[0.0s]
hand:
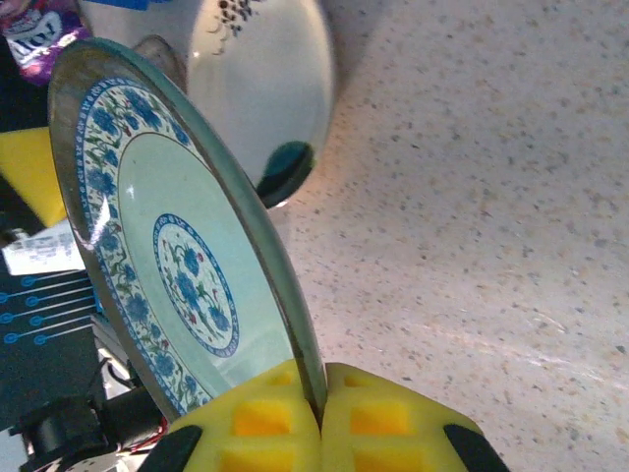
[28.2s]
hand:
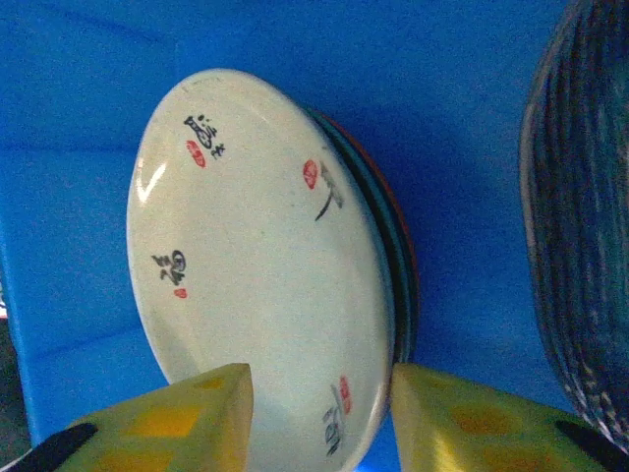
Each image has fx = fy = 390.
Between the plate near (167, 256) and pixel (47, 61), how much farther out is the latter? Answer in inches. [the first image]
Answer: ~13.3 in
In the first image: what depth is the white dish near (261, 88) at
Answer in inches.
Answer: ~10.1 in
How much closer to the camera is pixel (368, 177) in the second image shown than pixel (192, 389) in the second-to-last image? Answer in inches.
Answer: 1.6 in
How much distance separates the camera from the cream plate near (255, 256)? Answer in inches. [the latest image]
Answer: ~6.0 in
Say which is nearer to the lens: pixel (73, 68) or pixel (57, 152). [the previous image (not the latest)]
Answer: pixel (73, 68)
